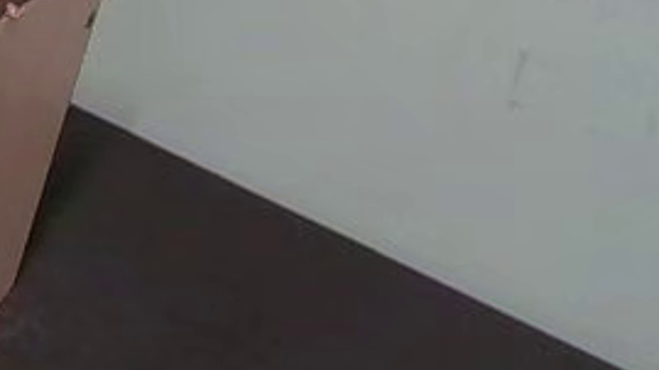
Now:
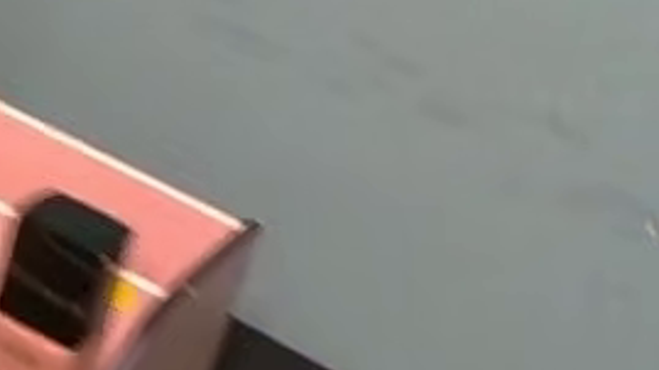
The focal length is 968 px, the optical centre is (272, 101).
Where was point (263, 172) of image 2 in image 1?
out of view
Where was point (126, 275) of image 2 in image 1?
out of view
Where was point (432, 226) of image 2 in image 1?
out of view
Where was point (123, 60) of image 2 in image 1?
out of view
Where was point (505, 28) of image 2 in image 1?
out of view
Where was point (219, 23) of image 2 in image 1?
out of view
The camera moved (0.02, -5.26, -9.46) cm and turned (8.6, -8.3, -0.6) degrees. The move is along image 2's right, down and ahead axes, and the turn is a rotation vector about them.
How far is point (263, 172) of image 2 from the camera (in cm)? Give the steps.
Same point in image 1: out of view, so can't triangulate
Depth ≈ 56.7 cm
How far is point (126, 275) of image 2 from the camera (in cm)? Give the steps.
Same point in image 1: out of view, so can't triangulate
Depth ≈ 35.4 cm
